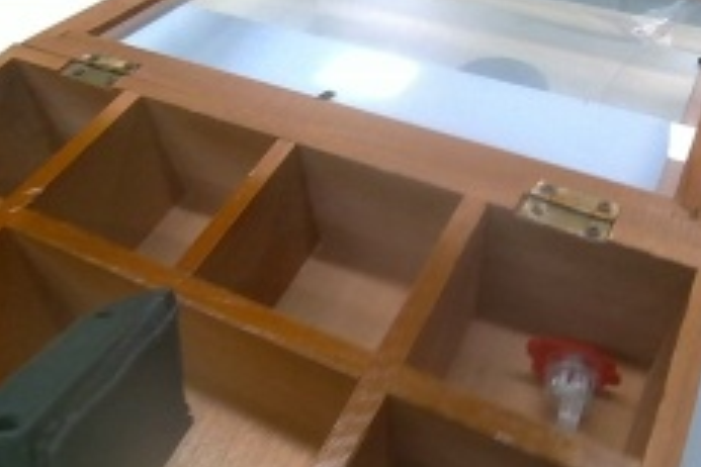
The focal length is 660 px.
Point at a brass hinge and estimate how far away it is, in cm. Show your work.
Position in the image: (556, 207)
Edges: (524, 195), (611, 224)
Size in pixels = sqrt((611 - 524)^2 + (224 - 195)^2) = 92 px
Real size ≈ 2.5 cm
Distance = focal length * real size / size in pixels = 660 * 2.5 / 92 = 17.9 cm
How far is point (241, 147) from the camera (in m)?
0.22
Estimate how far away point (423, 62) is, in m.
0.30
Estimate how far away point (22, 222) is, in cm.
19.2
